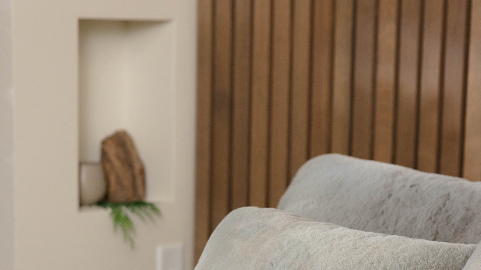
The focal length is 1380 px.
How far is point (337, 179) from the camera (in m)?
1.912
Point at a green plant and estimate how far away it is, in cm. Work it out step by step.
Position in the image: (125, 217)
Edges: (99, 207), (161, 215)
Apparent size = sqrt((161 - 99)**2 + (215 - 207)**2) = 63 px
Physical size ~ 11.6 cm
Depth = focal length * physical size / apparent size = 1380 * 11.6 / 63 = 254.1 cm
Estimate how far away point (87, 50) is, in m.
2.590
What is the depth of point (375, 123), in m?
2.469
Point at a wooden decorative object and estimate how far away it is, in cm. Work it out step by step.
Position in the image: (123, 168)
Edges: (114, 132), (129, 201)
Apparent size = sqrt((129 - 114)**2 + (201 - 132)**2) = 71 px
Physical size ~ 13.5 cm
Depth = focal length * physical size / apparent size = 1380 * 13.5 / 71 = 262.4 cm
